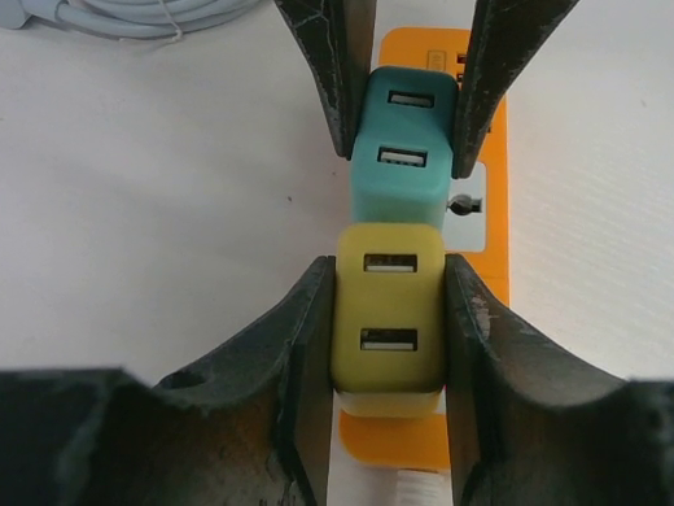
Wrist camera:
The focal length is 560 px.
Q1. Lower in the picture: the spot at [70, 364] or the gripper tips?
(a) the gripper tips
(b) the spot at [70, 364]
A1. b

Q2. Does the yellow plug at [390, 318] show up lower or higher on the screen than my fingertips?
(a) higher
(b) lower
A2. b

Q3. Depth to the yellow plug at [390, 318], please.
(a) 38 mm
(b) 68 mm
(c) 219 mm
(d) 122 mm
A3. d

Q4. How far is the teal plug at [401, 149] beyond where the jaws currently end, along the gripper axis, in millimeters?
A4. 20 mm

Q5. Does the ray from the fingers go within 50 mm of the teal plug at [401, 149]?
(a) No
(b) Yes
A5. b

